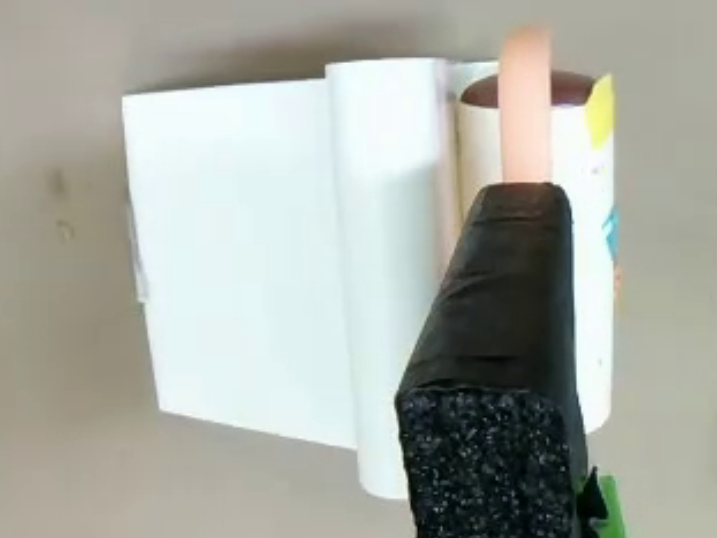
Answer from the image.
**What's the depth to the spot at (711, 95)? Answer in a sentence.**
In this image, the depth of the spot at (711, 95) is roughly 0.327 metres.

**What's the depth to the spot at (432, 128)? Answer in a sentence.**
In this image, the depth of the spot at (432, 128) is roughly 0.187 metres.

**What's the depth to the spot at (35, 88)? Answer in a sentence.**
In this image, the depth of the spot at (35, 88) is roughly 0.242 metres.

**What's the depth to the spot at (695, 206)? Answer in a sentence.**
In this image, the depth of the spot at (695, 206) is roughly 0.334 metres.

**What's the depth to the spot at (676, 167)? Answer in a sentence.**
In this image, the depth of the spot at (676, 167) is roughly 0.326 metres.

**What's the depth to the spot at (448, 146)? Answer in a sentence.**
In this image, the depth of the spot at (448, 146) is roughly 0.192 metres.

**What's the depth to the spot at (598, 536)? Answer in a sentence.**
The spot at (598, 536) sits 0.123 metres from the camera.

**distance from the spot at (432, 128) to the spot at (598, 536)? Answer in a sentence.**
The spot at (598, 536) lies at a distance from the spot at (432, 128) of about 0.101 metres.

